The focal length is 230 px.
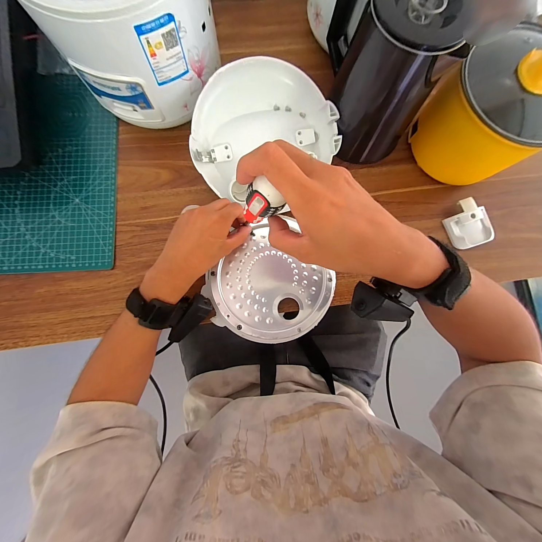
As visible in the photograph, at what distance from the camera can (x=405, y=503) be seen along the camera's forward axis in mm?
203

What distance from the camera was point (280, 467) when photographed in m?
0.271

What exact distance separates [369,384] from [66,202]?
674mm

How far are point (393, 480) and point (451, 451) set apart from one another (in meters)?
0.090

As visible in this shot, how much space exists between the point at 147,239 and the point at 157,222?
1.29 inches

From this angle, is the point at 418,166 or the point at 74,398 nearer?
the point at 74,398

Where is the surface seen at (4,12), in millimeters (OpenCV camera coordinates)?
(-373, -362, 325)

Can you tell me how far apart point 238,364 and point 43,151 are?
511mm

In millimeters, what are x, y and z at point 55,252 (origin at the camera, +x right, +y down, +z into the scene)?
(-337, -29, 363)

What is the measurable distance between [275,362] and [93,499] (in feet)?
1.002

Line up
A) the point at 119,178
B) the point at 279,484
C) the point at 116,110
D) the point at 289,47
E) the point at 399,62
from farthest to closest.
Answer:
the point at 289,47 → the point at 119,178 → the point at 116,110 → the point at 399,62 → the point at 279,484

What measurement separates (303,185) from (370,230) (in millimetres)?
59

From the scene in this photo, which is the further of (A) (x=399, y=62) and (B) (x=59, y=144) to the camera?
(B) (x=59, y=144)

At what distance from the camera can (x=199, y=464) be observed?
0.295 meters

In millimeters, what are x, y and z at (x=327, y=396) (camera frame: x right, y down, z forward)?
(85, 187, 348)

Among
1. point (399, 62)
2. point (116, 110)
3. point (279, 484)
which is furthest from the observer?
point (116, 110)

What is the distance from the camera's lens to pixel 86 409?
0.844 ft

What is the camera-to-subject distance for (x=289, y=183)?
0.498 feet

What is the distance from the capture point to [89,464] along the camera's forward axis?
23.2 cm

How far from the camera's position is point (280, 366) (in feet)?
1.504

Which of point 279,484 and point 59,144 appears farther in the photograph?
point 59,144

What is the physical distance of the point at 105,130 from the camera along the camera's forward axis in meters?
0.392

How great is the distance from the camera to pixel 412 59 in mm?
273
